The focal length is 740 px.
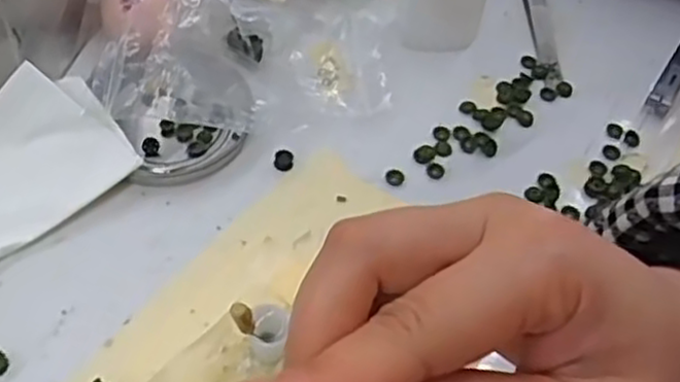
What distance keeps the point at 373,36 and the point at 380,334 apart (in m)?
0.239

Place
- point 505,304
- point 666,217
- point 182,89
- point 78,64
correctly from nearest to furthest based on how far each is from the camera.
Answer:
point 505,304 → point 666,217 → point 182,89 → point 78,64

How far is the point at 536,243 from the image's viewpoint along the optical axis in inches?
6.95

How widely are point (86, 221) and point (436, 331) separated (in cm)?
18.5

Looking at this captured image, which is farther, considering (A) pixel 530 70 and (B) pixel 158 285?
(A) pixel 530 70

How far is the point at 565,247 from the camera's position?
0.178 meters

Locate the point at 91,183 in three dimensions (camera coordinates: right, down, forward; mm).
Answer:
(-104, -3, 304)

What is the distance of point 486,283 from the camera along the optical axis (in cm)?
17.1

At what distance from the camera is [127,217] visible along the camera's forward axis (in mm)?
306

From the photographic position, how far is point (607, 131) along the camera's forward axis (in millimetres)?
364

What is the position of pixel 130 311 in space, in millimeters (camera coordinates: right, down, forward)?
(-80, 46, 283)

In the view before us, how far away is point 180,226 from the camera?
306 millimetres

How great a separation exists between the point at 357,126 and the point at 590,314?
185 mm

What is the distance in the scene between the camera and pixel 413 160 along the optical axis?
0.342 meters

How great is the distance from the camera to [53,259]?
0.955ft

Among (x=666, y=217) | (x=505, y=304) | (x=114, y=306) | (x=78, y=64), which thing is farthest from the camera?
(x=78, y=64)

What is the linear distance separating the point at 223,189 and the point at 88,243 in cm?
6.0

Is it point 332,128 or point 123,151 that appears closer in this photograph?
point 123,151

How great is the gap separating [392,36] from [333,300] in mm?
237

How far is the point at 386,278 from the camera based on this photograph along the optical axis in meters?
0.180

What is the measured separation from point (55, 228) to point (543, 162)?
0.217 meters

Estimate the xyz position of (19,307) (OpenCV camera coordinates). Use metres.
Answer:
(-0.121, 0.044, 0.278)

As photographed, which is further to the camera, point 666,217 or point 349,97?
point 349,97
